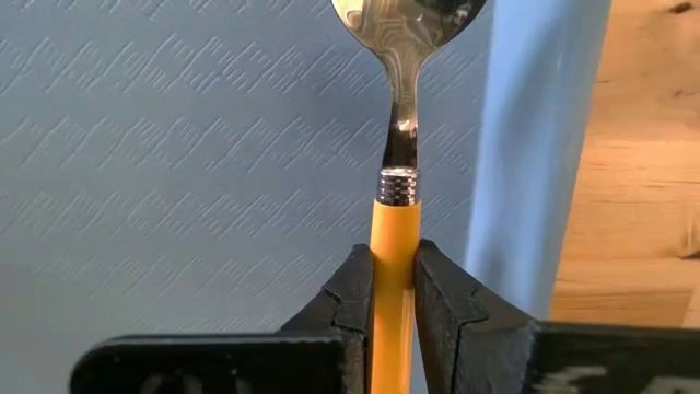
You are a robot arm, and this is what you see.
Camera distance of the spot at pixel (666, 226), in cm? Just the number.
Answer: 13.0
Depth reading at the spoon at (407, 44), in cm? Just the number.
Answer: 8.5
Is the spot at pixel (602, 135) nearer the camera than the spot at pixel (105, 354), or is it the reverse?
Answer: spot at pixel (105, 354)
